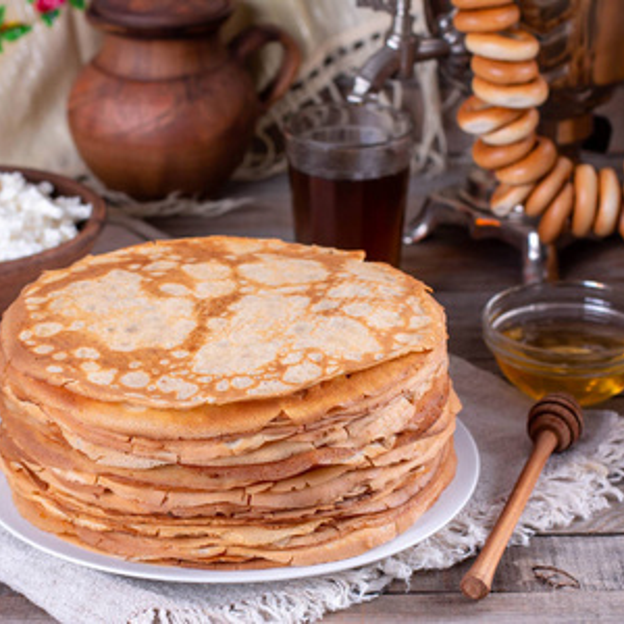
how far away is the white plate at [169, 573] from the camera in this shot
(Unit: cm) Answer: I'd say 79.9 centimetres.
